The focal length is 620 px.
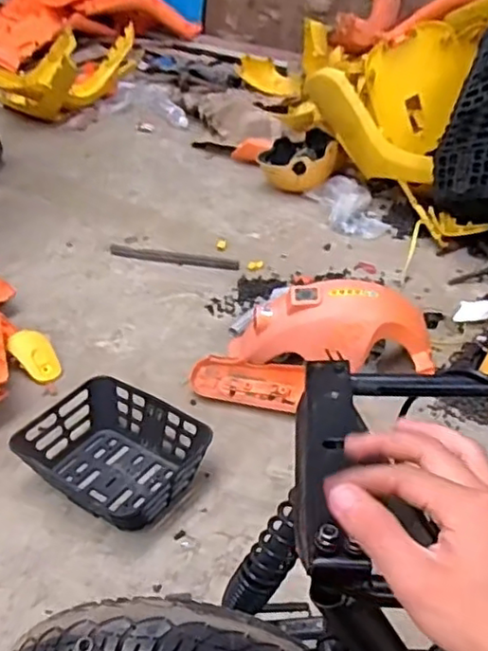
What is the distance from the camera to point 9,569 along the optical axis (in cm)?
103.3

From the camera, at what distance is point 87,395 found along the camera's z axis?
128.6 centimetres

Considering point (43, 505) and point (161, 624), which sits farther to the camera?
point (43, 505)

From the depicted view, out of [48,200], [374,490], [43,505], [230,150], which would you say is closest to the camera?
[374,490]

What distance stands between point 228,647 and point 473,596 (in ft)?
1.082

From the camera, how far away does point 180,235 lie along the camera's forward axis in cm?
203.8

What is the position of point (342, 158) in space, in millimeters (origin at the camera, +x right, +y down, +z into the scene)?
(313, -511, 2194)

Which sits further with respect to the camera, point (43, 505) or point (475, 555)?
point (43, 505)

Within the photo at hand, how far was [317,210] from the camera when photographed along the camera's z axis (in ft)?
7.144

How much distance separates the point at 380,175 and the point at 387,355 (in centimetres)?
88.0

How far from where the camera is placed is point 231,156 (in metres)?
2.455

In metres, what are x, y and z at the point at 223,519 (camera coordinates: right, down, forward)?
(-0.041, 0.375, 1.140)

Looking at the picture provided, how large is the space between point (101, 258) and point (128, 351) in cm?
48.6

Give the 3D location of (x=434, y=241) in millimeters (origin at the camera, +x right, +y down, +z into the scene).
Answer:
(553, -223, 1942)

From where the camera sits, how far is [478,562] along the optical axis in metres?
0.287

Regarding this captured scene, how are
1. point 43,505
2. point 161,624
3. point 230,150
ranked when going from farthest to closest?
point 230,150, point 43,505, point 161,624

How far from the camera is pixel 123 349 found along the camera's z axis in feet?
5.098

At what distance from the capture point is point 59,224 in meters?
2.100

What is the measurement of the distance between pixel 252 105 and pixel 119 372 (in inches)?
58.65

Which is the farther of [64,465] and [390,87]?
[390,87]

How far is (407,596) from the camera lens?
28.8cm

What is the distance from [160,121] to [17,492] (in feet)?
6.449
